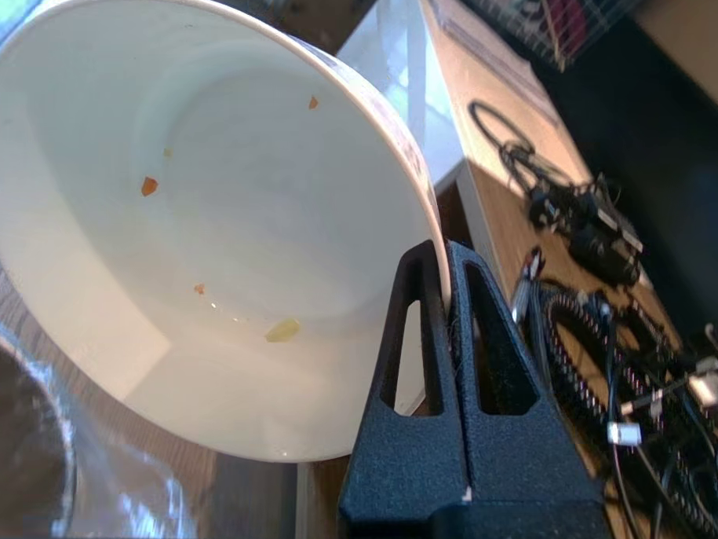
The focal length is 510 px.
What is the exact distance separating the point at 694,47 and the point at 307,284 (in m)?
0.908

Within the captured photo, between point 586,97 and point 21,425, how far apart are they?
101.8 centimetres

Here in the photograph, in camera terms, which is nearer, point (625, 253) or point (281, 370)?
point (281, 370)

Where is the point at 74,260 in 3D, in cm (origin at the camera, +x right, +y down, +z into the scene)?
(-8.8, -0.3, 16.4)

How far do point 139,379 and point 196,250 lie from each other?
4.8 cm

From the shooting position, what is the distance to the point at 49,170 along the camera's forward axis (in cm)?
15.0

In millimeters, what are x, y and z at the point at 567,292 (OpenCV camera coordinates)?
(177, 20, 414)

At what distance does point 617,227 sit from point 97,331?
51.8 centimetres

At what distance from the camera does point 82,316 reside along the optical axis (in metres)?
0.165

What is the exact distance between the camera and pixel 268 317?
0.638 ft

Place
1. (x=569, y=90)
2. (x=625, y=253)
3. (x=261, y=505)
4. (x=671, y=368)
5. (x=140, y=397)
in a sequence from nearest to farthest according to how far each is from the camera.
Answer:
(x=140, y=397)
(x=671, y=368)
(x=625, y=253)
(x=261, y=505)
(x=569, y=90)

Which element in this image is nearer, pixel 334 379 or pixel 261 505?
pixel 334 379

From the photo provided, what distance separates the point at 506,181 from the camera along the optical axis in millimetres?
506

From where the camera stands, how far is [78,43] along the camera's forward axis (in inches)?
4.83

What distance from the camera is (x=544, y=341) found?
0.317 metres

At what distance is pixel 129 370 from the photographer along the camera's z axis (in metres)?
0.174

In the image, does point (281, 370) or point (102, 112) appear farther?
point (281, 370)

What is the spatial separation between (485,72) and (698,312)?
461 millimetres

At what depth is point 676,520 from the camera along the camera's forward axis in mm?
294

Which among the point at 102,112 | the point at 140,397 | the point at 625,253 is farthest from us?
the point at 625,253

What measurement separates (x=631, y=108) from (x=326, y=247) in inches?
36.05

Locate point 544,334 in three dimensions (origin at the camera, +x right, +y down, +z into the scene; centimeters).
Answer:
(12.3, 4.3, 32.4)

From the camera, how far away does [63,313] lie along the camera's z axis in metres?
0.161
